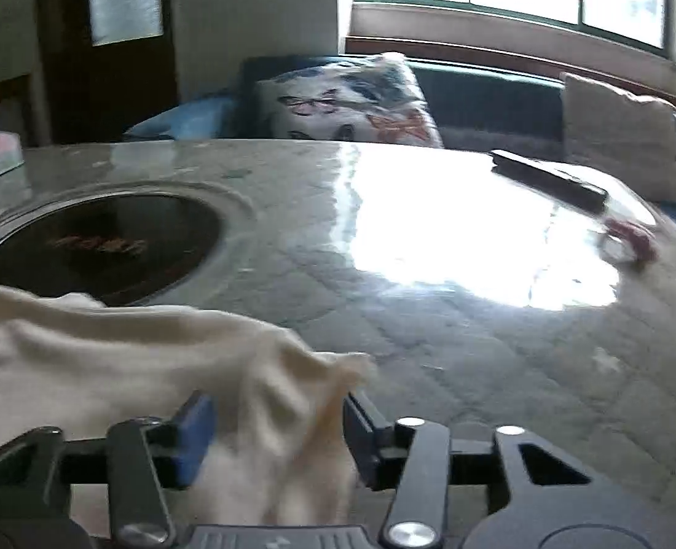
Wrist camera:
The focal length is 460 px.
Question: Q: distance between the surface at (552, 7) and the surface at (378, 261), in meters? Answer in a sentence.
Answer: The surface at (552, 7) and the surface at (378, 261) are 2.742 m apart.

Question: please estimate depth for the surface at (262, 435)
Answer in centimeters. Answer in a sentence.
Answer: From the lens, the surface at (262, 435) is about 14.4 cm away.

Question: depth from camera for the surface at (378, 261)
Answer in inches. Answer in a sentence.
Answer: The surface at (378, 261) sits 13.0 in from the camera.

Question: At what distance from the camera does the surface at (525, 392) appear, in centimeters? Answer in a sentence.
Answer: The camera is separated from the surface at (525, 392) by 21.7 cm.

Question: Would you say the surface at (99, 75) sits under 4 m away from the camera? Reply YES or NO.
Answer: YES

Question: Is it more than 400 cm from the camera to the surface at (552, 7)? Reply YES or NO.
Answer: NO

